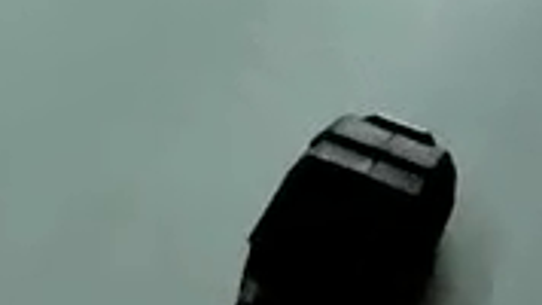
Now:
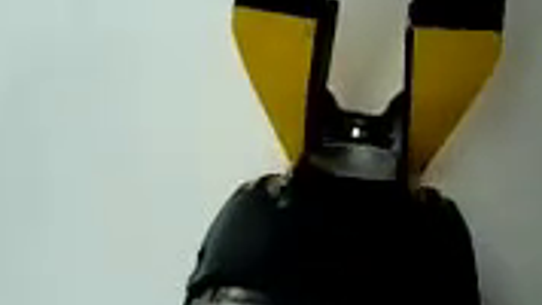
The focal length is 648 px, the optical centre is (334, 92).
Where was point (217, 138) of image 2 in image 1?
hidden
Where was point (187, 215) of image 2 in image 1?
hidden
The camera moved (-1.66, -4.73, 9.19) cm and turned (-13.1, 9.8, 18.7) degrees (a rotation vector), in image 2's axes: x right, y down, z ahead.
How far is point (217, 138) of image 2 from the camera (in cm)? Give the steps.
Same point in image 1: hidden, so can't triangulate
Depth ≈ 19.1 cm
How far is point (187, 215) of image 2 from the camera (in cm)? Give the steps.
Same point in image 1: hidden, so can't triangulate
Depth ≈ 18.0 cm
